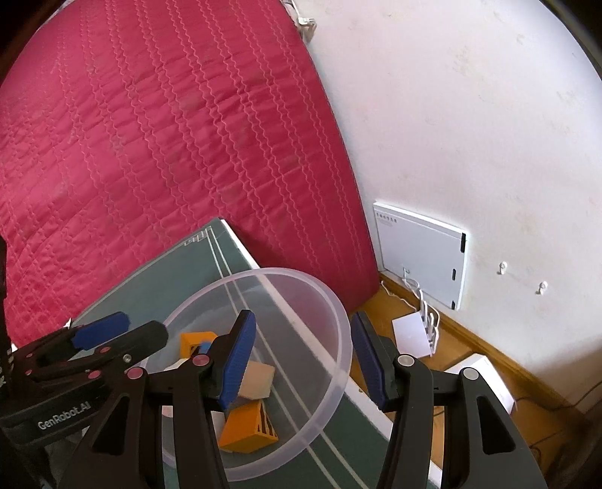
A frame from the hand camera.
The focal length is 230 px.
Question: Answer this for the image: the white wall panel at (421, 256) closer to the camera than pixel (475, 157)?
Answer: no

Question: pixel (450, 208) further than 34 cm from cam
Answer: yes

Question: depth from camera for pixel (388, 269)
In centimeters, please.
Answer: 100.9 cm, roughly.

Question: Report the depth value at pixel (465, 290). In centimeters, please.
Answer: Close to 62.8 cm.

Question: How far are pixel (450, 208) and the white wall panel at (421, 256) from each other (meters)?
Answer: They're about 0.241 m apart.

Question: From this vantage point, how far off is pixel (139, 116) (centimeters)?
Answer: Its depth is about 44.7 cm.

